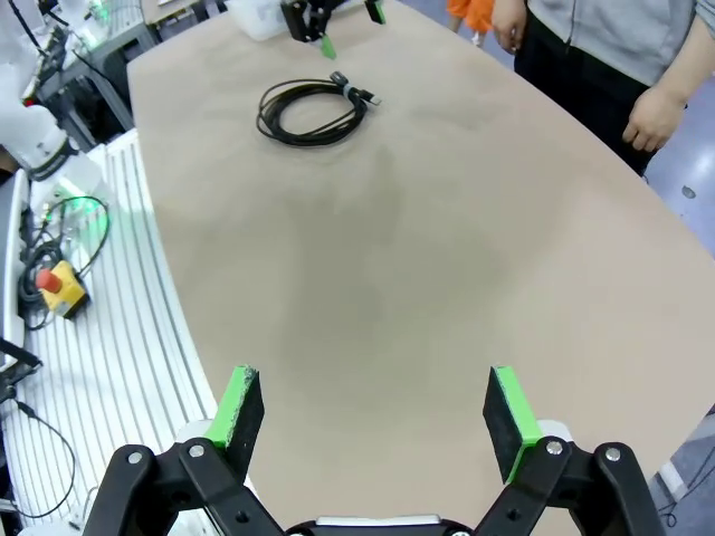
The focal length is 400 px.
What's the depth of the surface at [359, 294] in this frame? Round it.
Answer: 42 centimetres
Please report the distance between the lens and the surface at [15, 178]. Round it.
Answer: 81 centimetres
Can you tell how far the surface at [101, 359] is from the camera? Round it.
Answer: 59 centimetres
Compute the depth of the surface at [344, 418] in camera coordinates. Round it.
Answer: 36 centimetres
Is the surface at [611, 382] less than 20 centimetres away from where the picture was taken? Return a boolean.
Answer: false
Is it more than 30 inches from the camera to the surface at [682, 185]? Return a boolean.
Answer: true
